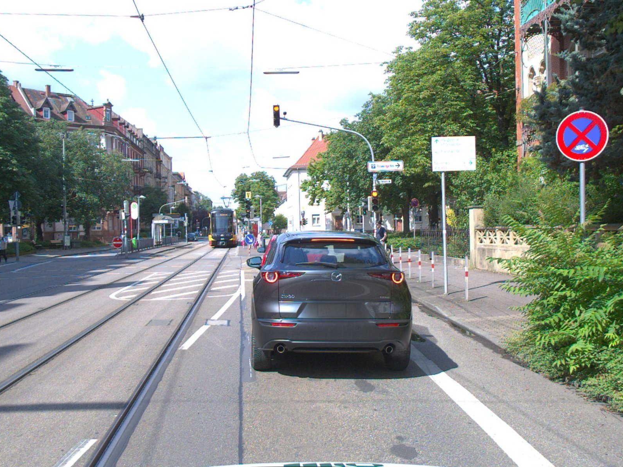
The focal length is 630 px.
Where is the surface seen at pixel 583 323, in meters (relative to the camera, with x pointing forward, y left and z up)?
(6.74, -2.89, -0.91)

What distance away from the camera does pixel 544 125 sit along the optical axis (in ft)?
42.7

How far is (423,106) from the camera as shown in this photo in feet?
111

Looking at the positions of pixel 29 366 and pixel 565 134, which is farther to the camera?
pixel 565 134

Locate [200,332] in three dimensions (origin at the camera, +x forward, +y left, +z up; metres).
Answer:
(9.57, 1.69, -1.44)

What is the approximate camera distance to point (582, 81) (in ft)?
35.5

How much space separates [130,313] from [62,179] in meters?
47.6

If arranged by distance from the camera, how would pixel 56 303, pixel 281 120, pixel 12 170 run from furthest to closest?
pixel 12 170 → pixel 281 120 → pixel 56 303

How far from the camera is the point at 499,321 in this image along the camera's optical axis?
10.8m

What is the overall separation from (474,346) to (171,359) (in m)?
4.20

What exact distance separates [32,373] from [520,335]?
6200 millimetres

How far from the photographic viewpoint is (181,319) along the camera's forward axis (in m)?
11.0

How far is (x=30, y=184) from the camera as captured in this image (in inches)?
1836

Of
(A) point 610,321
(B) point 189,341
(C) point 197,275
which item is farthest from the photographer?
(C) point 197,275

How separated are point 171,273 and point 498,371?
1773cm

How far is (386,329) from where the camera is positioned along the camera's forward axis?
21.3 ft

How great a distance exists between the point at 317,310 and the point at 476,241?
16.2 metres

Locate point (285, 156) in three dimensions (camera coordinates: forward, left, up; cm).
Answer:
(6101, 257, 713)

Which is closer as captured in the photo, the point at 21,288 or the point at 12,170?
the point at 21,288

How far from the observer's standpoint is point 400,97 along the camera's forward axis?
3787 cm

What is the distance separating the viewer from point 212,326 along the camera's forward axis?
10274 mm

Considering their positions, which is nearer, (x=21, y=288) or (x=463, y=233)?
(x=21, y=288)

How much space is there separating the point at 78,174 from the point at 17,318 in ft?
178
